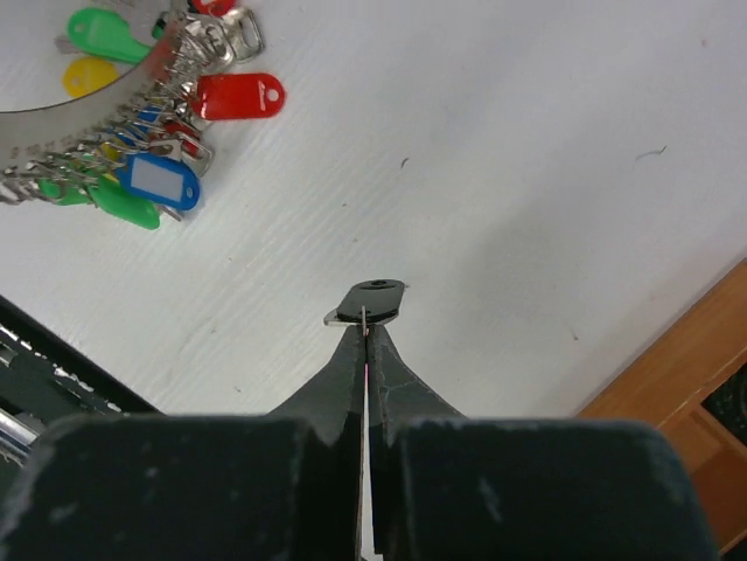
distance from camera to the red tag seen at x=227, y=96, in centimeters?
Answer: about 23.6 centimeters
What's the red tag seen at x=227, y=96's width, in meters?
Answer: about 0.022 meters
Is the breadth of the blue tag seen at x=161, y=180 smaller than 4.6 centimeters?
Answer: yes
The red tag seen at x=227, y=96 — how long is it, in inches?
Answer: about 1.8 inches
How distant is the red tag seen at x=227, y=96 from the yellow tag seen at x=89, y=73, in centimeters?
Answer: about 7.2 centimeters
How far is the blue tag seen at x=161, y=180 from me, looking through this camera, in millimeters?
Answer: about 222 millimeters
